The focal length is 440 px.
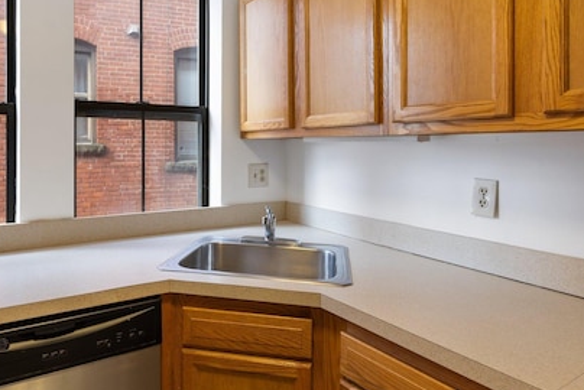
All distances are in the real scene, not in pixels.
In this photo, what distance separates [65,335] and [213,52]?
5.00 ft

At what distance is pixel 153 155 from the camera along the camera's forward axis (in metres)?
2.10

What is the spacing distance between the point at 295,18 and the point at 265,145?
2.47 feet

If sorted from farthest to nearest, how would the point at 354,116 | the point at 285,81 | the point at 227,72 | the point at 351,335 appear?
the point at 227,72, the point at 285,81, the point at 354,116, the point at 351,335

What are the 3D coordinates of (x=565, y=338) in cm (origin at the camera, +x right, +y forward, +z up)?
(60, 111, -31)

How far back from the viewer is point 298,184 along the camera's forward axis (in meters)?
2.40

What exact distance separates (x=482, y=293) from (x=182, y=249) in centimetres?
106

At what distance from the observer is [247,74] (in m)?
2.07

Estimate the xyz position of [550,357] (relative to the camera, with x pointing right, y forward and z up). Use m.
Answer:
(0.51, 1.01, -0.32)

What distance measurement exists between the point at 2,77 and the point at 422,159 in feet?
5.61

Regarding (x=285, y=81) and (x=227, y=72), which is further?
(x=227, y=72)

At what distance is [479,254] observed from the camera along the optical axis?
5.28ft

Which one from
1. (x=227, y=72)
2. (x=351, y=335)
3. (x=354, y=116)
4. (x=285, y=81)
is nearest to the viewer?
(x=351, y=335)

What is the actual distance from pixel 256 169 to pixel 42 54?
3.81 feet

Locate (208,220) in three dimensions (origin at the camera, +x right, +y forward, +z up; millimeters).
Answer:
(-417, 2173, -120)

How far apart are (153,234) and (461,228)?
1267 millimetres

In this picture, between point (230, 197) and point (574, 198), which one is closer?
point (574, 198)

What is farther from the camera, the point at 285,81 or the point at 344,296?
the point at 285,81

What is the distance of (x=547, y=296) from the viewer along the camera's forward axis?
1387mm

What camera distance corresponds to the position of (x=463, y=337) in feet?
3.56

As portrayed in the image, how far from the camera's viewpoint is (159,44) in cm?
207

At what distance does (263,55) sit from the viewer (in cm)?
196

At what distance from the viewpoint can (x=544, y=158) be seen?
1.44 meters
